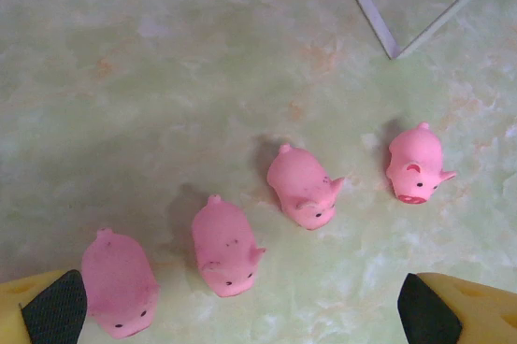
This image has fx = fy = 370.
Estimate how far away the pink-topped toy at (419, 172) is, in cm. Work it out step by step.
Real size ≈ 4.2 cm
Edges: (401, 133), (430, 195)
Apparent size = √((430 - 401)² + (195 - 133)²) = 68 px
Distance = focal length · real size / apparent size = 370 · 4.2 / 68 = 22.9 cm
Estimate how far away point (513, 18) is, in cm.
32.9
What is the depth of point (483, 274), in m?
0.233
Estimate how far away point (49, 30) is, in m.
0.220
